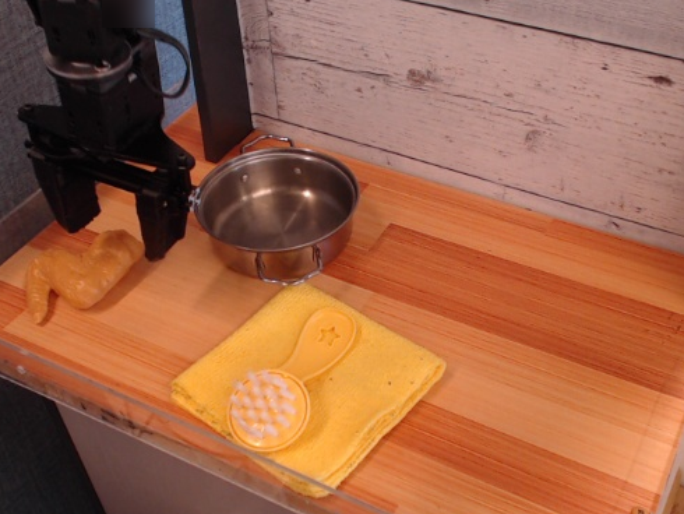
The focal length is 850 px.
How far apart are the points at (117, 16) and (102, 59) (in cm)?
2.1
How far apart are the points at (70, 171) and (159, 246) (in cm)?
6.3
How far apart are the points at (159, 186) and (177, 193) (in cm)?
1.0
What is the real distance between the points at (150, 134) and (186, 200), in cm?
4.0
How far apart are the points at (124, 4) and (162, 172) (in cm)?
8.5
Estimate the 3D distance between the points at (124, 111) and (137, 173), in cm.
3.6
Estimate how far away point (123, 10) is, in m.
0.377
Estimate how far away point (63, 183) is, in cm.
45.8
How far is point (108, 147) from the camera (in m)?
0.420
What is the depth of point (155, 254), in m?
0.458
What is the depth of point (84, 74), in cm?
38.8
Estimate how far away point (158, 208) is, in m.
0.431
